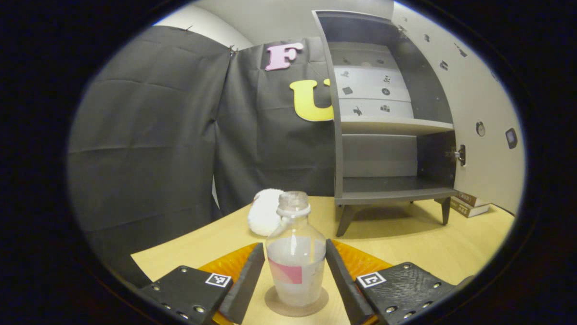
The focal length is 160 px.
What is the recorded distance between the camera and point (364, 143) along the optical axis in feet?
1.82

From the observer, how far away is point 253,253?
113 mm

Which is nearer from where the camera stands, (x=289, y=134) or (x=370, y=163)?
(x=370, y=163)

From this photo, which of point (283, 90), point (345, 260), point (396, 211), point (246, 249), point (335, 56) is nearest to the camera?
point (345, 260)

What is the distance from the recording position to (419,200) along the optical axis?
261mm

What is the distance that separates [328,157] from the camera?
2.661 ft

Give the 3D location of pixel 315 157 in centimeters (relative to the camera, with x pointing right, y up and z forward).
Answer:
(14.9, 2.9, 83.5)

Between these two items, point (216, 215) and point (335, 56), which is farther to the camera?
point (216, 215)

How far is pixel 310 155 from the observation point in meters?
0.84

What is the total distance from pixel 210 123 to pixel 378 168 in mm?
1018

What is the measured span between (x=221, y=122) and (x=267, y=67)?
0.56 meters

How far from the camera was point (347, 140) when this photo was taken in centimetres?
57.2

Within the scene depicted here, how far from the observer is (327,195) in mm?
832

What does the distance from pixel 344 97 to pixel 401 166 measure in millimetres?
422

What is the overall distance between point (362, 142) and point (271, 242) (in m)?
0.56

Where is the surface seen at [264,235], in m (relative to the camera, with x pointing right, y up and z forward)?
(-0.071, -0.237, 0.396)

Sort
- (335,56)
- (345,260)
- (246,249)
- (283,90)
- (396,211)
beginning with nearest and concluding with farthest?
1. (345,260)
2. (246,249)
3. (396,211)
4. (335,56)
5. (283,90)

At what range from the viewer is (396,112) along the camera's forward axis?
519 mm

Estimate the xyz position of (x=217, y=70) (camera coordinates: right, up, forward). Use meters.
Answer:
(-0.569, 0.829, 0.925)

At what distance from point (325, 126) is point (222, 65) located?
1.04 metres

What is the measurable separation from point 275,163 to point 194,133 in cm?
54.9

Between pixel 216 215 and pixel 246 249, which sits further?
pixel 216 215

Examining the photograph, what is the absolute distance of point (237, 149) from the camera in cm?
95.2
